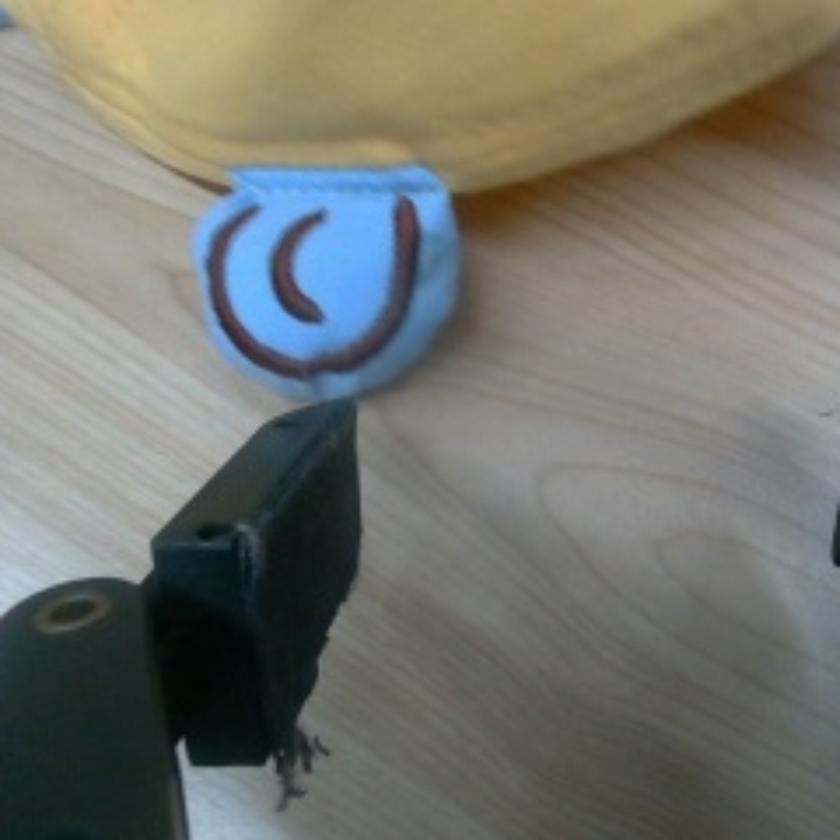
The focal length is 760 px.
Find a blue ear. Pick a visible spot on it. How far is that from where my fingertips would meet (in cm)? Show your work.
Where the fingertips would meet: pixel (584, 463), depth ≈ 11.2 cm
Blue ear: pixel (327, 243), depth ≈ 11.4 cm
Forward = object depth - fingertip depth = 11.4 - 11.2 = 0.2 cm
Right of the fingertips ≈ -3.8 cm
Down from the fingertips ≈ -3.3 cm
Straight-line distance = sqrt(forward^2 + right^2 + down^2) = sqrt(0.2^2 + (-3.8)^2 + (-3.3)^2) = 5.0 cm
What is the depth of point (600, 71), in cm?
9.4
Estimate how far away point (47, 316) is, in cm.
13.3
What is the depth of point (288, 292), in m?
0.115
